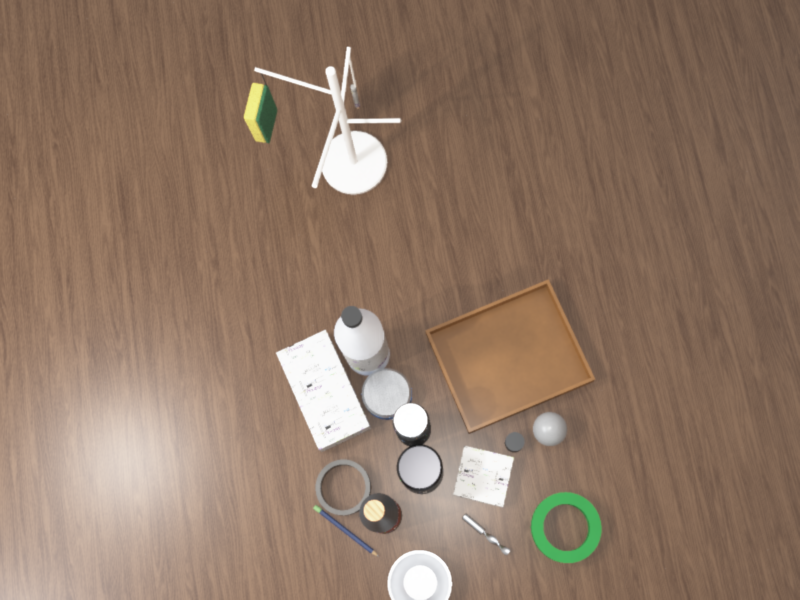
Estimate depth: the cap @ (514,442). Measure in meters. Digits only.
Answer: 1.70
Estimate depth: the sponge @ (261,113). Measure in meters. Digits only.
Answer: 1.59
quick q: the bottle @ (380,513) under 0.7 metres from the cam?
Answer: no
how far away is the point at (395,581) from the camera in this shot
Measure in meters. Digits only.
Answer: 1.66
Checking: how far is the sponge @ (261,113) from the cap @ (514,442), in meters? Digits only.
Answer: 0.68
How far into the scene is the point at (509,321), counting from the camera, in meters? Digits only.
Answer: 1.77
